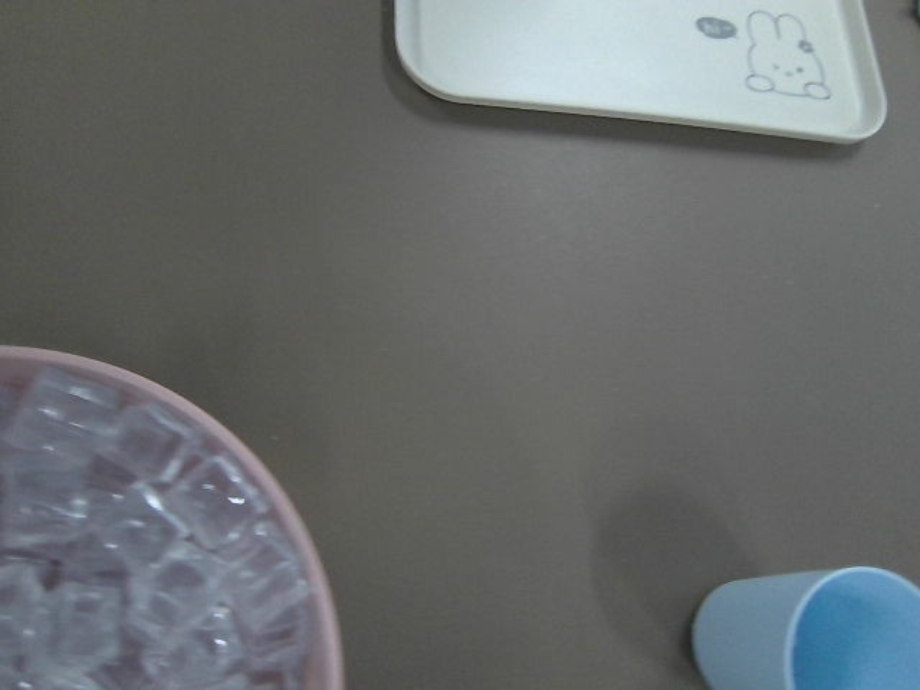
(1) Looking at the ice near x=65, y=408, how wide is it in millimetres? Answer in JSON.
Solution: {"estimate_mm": 27}
